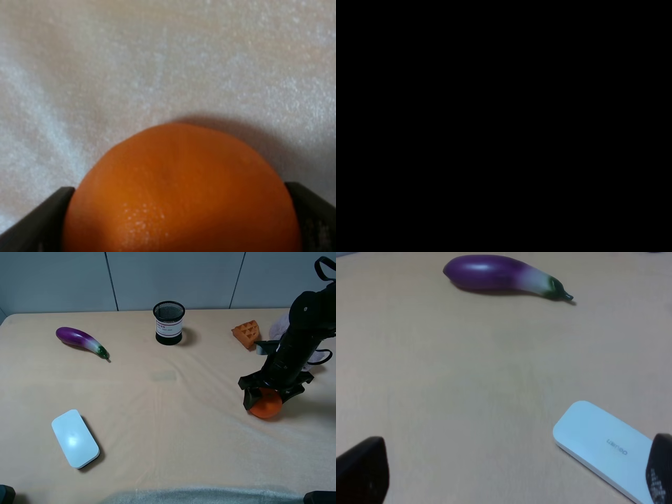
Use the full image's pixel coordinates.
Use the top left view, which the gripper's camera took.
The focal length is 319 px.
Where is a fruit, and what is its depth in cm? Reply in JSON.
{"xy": [178, 183], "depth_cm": 7.9}
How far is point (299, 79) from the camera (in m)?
0.102
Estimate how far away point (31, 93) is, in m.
0.113
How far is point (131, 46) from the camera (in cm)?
10.2
